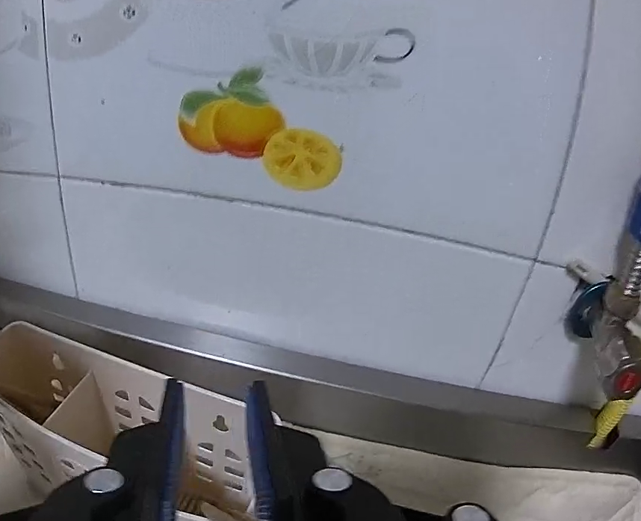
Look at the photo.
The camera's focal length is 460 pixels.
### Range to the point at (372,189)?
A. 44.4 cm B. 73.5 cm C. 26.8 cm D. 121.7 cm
C

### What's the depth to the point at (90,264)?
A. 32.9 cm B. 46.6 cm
A

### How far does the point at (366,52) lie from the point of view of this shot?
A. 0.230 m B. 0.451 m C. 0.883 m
A

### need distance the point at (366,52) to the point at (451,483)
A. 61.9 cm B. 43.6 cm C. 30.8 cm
C

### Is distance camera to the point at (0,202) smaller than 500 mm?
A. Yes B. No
A

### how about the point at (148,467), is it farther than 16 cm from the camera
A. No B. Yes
A

